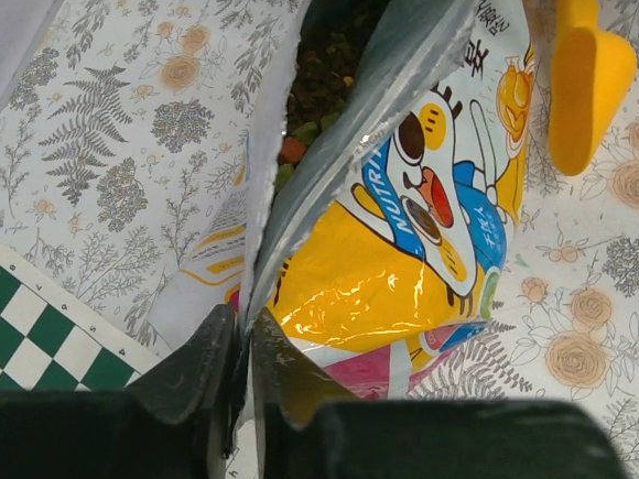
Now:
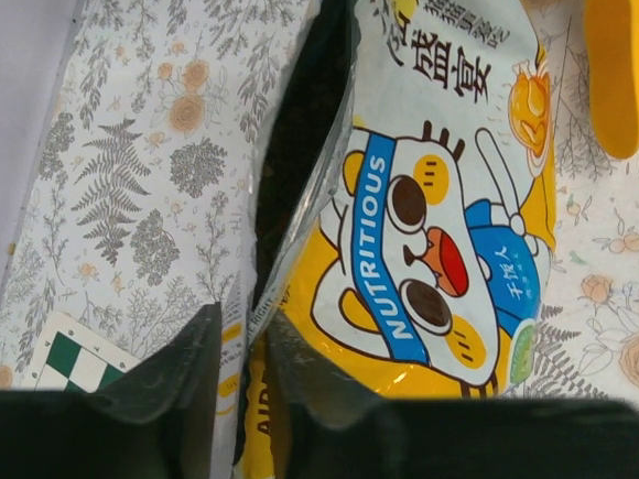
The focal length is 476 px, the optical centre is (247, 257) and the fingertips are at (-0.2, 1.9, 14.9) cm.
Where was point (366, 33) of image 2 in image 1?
out of view
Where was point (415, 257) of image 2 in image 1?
[412, 185]
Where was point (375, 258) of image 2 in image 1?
[381, 178]
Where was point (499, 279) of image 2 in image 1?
[477, 227]
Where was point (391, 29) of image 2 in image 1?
out of view
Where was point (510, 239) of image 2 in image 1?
[485, 204]
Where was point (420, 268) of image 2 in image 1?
[415, 195]
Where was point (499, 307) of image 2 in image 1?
[477, 247]
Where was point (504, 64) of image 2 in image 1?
[499, 52]
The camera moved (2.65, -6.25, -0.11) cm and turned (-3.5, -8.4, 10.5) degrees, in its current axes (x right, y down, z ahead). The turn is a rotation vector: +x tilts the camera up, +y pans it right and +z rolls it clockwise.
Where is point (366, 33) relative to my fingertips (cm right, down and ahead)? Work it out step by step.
In image 1: out of view, so can't triangulate
Estimated depth ≈ 18.7 cm
Right of the camera = (x - centre x) × depth / focal length = (366 - 247) × 18.7 / 476 = 4.7 cm
Down from the camera = (y - centre y) × depth / focal length = (33 - 257) × 18.7 / 476 = -8.8 cm
Offset = (right, down, depth) - fingertips = (4.7, -8.8, 18.7) - (-0.2, 1.9, 14.9) = (4.9, -10.7, 3.8) cm
Is that point where the fingertips would close? no
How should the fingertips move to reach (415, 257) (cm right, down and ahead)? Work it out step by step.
In image 1: (412, 185)
Lens distortion: small
Corrected for the turn = (412, 185) rotated by (3.5, 8.4, -10.5) degrees = (477, 112)
Parallax in y = 112 - 257 = -145 px
Pixels from centre = 112 - 257 = -145 px
Depth = (focal length × move down - pixels from centre × move ahead) / parallax = (476 × (-6.25) - (-145) × (-0.11)) / (-145) = (-2975 - 15.95) / (-145) = -2990.95 / (-145) = 20.6 cm
Right of the camera = (x - centre x) × depth / focal length = (415 - 247) × 20.6 / 476 = 7.3 cm
Down from the camera = (y - centre y) × depth / focal length = (257 - 257) × 20.6 / 476 = 0.0 cm
Offset = (right, down, depth) - fingertips = (7.3, 0.0, 20.6) - (-0.2, 1.9, 14.9) = (7.5, -1.9, 5.7) cm
Is that point where the fingertips would close? no
